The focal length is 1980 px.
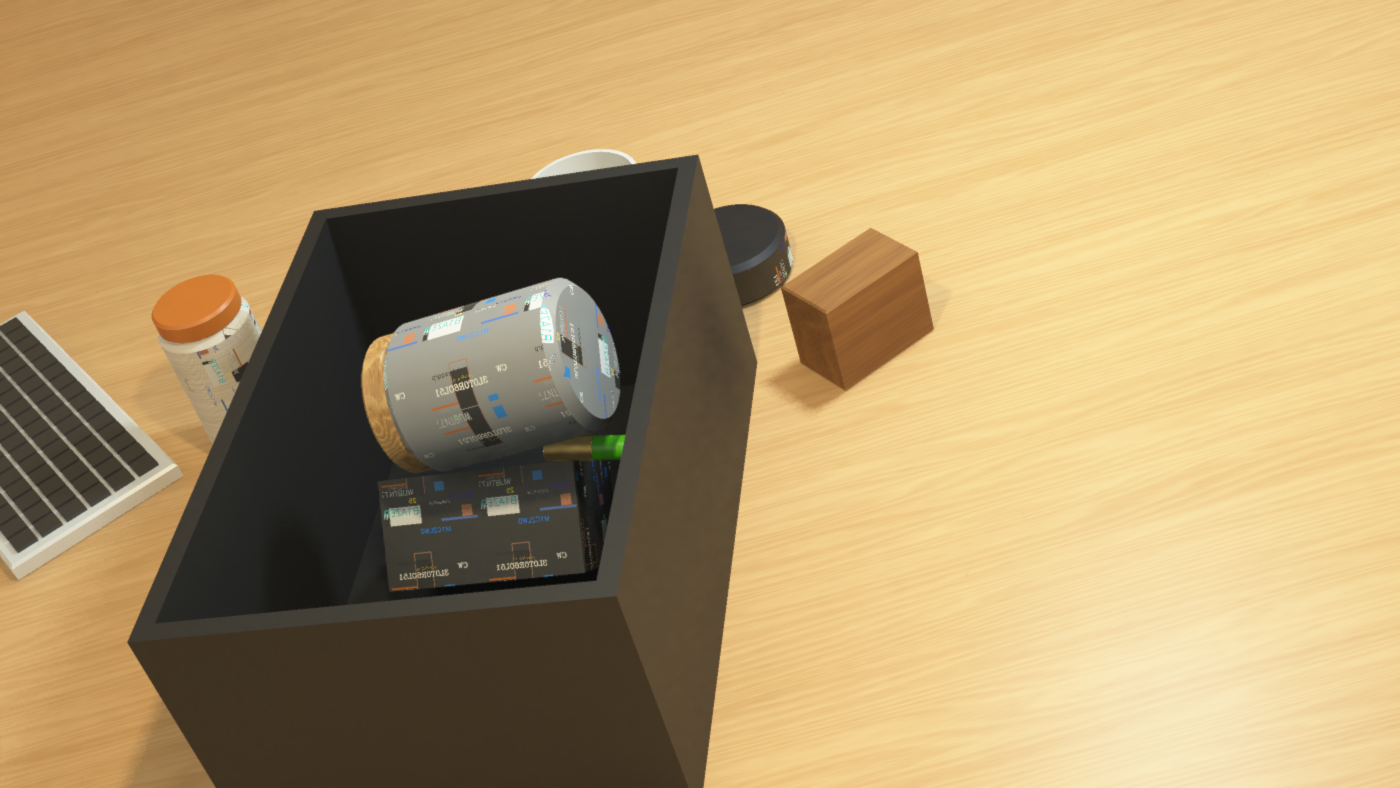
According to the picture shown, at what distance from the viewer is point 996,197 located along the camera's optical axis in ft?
4.648

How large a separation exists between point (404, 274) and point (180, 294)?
6.33 inches

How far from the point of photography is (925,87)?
1.553m

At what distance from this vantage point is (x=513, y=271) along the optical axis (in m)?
1.293

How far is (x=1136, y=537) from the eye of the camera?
112.9 centimetres

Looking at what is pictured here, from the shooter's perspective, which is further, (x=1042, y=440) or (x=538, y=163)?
(x=538, y=163)

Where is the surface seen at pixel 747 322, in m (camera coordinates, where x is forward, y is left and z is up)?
(1.374, -0.033, 0.050)

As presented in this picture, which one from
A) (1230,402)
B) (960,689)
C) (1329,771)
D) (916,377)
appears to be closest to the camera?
(1329,771)

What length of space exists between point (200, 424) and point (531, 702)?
53.2 centimetres

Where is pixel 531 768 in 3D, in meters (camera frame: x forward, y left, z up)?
(1.037, 0.088, -0.197)

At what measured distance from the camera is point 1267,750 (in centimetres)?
99.6

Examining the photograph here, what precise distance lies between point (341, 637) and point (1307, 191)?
73.3 cm

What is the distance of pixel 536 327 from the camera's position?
1.069 metres

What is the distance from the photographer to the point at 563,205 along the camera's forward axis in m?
1.254

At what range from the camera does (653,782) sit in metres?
1.035

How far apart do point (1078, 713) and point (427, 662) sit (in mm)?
342

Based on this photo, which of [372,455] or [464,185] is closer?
[372,455]
